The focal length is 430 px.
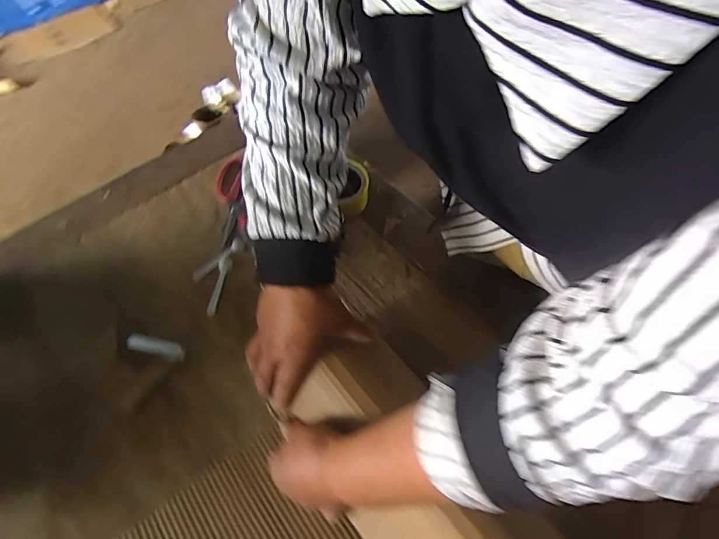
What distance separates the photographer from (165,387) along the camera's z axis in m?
0.547

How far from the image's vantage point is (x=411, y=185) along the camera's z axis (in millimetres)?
1482

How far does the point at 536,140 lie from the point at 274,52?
24.5 centimetres

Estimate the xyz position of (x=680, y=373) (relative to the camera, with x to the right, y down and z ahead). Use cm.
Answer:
(13.1, 4.3, 17.7)

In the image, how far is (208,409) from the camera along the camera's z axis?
529mm

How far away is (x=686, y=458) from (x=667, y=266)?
0.096 metres

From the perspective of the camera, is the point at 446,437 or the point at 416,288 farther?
the point at 416,288

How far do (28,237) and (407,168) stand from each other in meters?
1.087

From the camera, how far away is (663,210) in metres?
0.165

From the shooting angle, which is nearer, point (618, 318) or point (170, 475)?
point (618, 318)

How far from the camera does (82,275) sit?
673 millimetres

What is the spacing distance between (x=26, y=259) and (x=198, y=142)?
1.192 feet

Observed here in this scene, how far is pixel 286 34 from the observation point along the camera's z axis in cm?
32.7

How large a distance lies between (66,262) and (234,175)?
0.292 meters

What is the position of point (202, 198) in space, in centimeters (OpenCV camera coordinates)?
(-26.3, -11.9, 72.6)

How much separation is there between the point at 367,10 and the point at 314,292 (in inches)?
9.70

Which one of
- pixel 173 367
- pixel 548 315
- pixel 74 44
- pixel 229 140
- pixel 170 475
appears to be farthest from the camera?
pixel 74 44

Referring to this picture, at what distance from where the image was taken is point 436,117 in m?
0.262

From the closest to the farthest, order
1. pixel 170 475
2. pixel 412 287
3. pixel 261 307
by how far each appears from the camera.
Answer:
pixel 261 307
pixel 170 475
pixel 412 287

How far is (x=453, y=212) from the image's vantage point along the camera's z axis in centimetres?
54.9

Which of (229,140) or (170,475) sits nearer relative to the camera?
(170,475)

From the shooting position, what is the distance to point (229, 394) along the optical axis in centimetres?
54.1

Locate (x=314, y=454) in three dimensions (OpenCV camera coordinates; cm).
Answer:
(-3.9, 15.9, 37.1)
